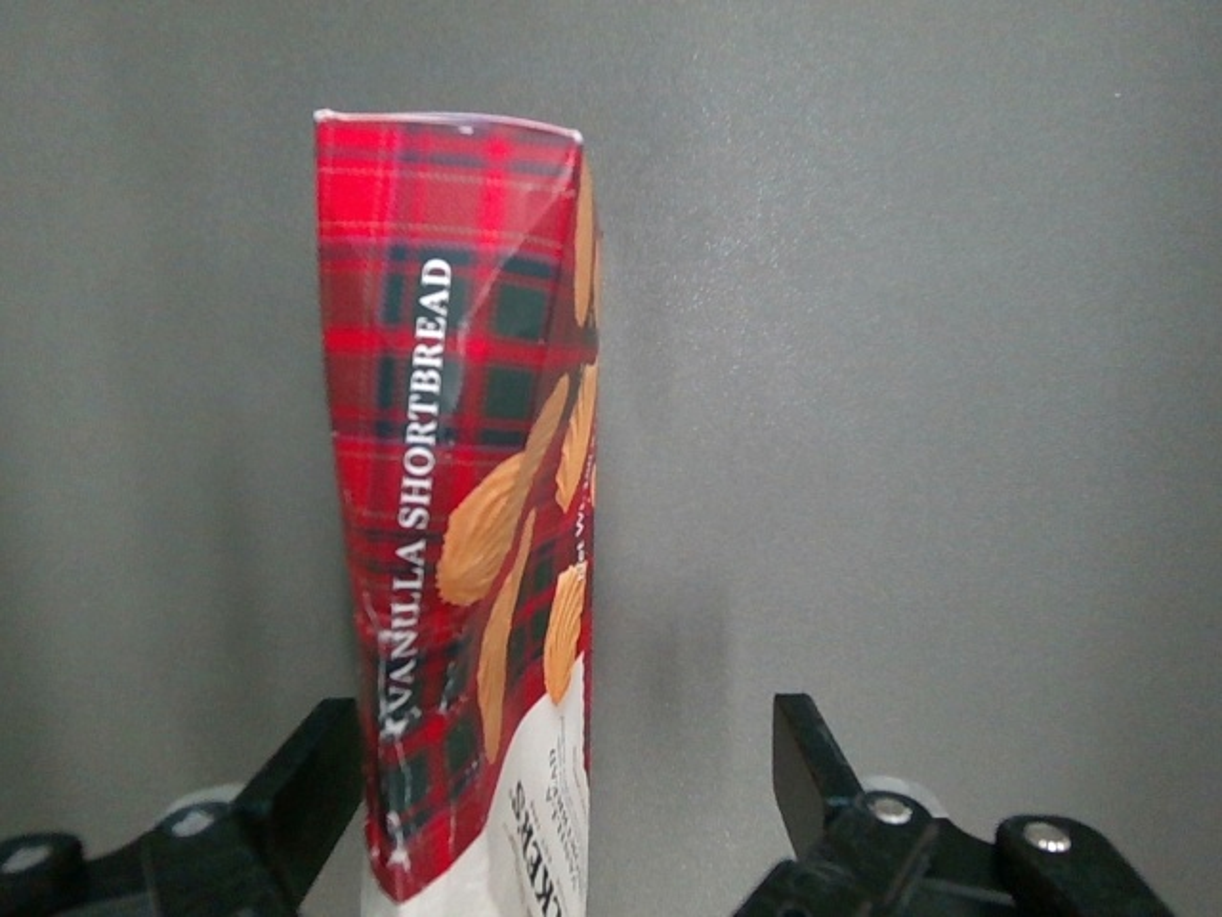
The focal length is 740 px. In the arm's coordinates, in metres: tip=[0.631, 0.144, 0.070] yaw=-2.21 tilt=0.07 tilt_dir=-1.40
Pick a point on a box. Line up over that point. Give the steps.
Box: at (468, 516)
Going straight down, the gripper lands at: (564, 654)
Gap right in the picture ~ -0.012 m
Gap up in the picture ~ 0.050 m
Picture right, in the arm's axes = (cos(yaw), sin(yaw)) = (cos(-2.21), sin(-2.21)) = (-0.597, -0.803)
Picture up, in the arm's axes = (-sin(yaw), cos(yaw)) = (0.803, -0.597)
Move = gap right * picture right + gap up * picture up = -0.012 * (-0.597, -0.803) + 0.050 * (0.803, -0.597) = (0.047, -0.020) m
Goal = tip + move = (0.631, 0.144) + (0.047, -0.020) = (0.678, 0.124) m
Distance to move = sqrt(0.047**2 + (-0.020)**2) = 0.051 m
Lined up before moving (within 0.02 m)? 0.051 >= 0.02, so no
